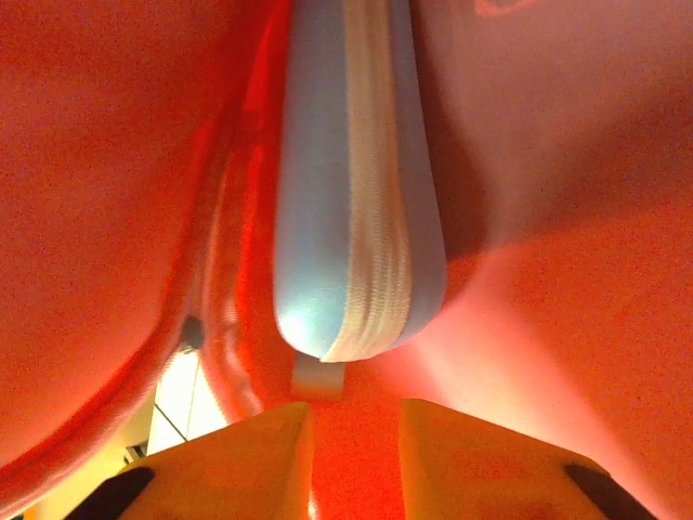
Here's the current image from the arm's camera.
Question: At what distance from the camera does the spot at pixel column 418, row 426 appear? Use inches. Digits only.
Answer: 3.0

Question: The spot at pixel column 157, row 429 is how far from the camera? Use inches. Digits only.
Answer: 21.0

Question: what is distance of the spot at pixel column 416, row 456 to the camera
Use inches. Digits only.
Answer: 2.8

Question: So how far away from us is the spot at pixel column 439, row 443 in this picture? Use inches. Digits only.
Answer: 2.7

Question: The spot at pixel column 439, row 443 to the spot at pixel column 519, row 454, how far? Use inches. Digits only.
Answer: 0.5

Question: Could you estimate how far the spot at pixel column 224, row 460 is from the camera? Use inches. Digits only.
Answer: 2.6

